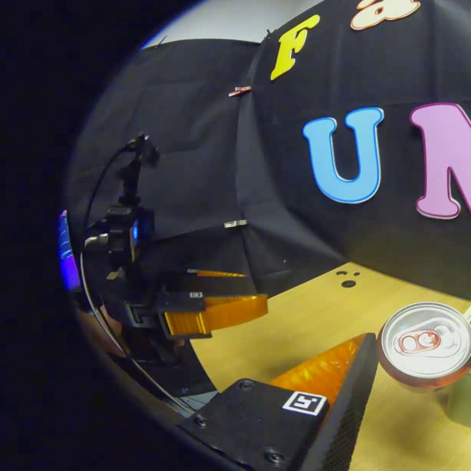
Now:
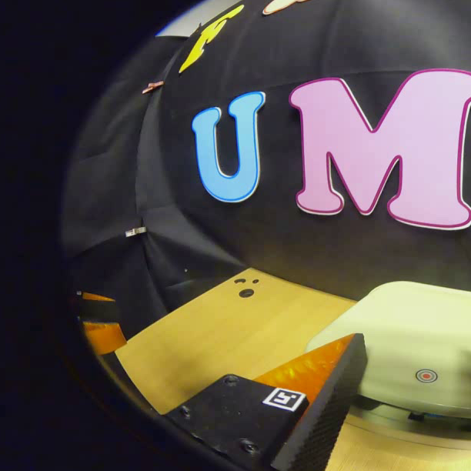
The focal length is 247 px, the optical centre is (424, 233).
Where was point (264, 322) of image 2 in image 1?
[366, 310]
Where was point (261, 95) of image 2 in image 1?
[379, 111]
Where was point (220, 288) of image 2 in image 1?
[321, 279]
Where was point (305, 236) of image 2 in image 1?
[415, 236]
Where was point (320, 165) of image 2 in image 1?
[441, 177]
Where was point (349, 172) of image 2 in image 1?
[467, 185]
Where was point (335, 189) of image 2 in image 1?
[453, 198]
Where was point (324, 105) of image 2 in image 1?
[444, 126]
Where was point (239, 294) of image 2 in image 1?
[341, 284]
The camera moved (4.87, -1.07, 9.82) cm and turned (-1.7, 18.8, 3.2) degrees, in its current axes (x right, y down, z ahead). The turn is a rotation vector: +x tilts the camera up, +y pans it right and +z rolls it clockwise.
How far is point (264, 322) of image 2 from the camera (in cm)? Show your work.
Same point in image 1: (366, 310)
Lens distortion: too large to triangulate
Estimated depth ~ 51.8 cm
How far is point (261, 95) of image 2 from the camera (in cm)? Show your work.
Same point in image 1: (379, 111)
Lens distortion: too large to triangulate
Estimated depth ~ 35.8 cm
